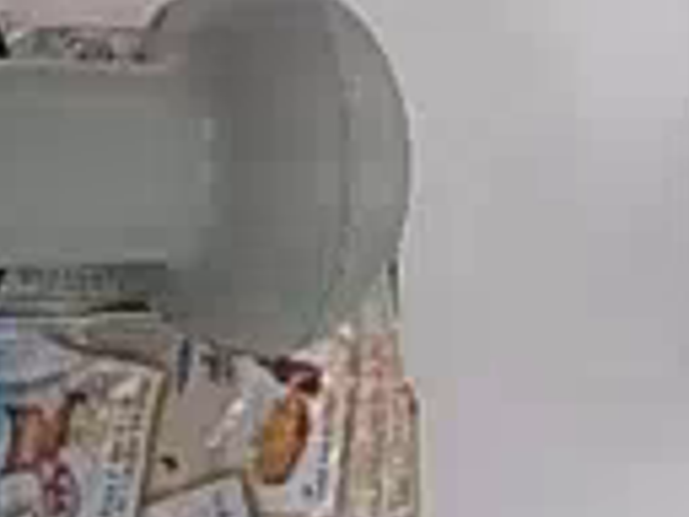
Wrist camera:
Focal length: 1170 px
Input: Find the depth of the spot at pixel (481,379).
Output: Around 40.6 centimeters
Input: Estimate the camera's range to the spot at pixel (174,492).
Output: Around 24.8 centimeters
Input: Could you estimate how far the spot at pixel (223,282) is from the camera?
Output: Around 22.4 centimeters
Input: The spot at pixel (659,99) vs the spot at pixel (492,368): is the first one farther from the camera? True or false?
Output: True
